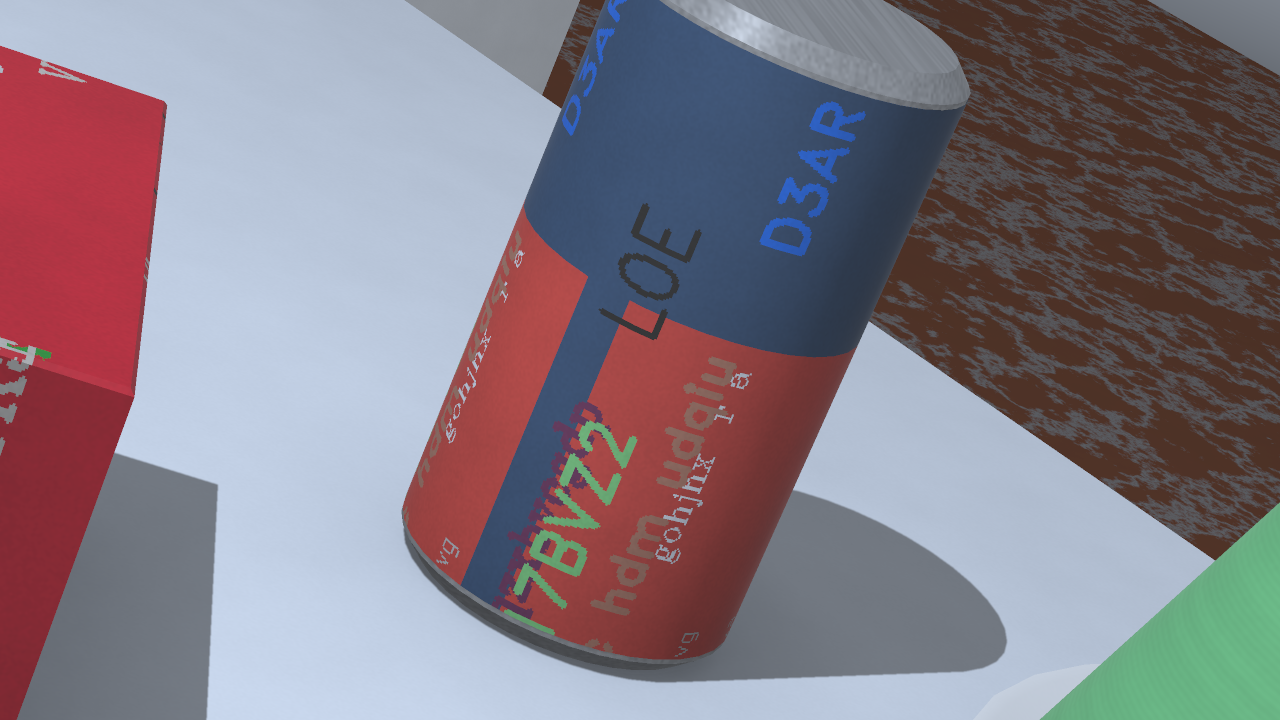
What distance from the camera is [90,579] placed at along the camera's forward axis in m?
0.53

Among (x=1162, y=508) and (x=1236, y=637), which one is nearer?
(x=1236, y=637)

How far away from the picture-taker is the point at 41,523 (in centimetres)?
41.6

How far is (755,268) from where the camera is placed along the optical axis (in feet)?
1.77

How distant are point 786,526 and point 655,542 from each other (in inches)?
4.46

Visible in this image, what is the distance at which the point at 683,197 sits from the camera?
0.54m

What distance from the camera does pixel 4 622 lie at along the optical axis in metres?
0.42

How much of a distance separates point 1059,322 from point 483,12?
1.80m

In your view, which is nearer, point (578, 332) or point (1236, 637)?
point (1236, 637)

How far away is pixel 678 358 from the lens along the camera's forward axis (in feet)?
1.79

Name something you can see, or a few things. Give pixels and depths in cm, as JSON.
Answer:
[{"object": "can", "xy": [677, 316], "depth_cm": 54.2}]

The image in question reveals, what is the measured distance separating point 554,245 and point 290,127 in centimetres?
24.3

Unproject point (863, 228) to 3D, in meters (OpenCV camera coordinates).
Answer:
(0.039, -0.023, 0.544)

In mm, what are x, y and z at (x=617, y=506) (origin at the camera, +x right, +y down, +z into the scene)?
(-4, 26, 555)

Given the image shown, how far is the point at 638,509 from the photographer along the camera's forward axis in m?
0.56

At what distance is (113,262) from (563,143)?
126 mm

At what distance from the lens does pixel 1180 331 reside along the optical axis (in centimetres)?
368.4

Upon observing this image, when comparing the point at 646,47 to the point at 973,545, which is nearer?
the point at 646,47
